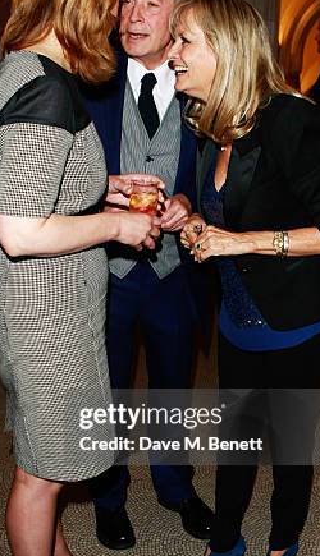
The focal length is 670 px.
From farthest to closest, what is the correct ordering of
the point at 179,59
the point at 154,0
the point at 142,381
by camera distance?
the point at 142,381 → the point at 154,0 → the point at 179,59

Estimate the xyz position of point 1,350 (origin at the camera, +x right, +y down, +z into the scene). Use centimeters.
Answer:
(-36, 17, 151)

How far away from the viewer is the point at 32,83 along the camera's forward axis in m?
1.34

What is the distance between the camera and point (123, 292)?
217 centimetres

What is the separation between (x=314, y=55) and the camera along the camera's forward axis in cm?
1201

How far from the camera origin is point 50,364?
1491 mm

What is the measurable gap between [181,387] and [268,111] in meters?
1.09

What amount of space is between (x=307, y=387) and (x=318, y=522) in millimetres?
817

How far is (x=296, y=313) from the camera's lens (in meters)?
1.74

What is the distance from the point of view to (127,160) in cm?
212

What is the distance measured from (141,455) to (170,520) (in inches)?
20.0

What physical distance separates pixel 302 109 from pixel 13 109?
2.36ft

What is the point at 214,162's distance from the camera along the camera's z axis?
6.16 feet

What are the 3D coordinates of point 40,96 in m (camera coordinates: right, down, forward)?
(-0.24, -0.36, 1.33)

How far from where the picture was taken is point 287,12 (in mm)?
10630

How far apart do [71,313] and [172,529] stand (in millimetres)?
1192

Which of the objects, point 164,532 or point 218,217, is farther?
point 164,532

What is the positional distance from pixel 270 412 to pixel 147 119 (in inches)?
38.7

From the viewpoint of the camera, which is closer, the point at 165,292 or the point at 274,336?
the point at 274,336

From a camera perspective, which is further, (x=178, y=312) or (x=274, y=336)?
(x=178, y=312)

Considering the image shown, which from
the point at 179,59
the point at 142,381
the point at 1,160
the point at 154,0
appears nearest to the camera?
the point at 1,160

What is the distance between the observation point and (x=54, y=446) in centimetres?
152

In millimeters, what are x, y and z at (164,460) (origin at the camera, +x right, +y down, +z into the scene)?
(16, 666, 2404)
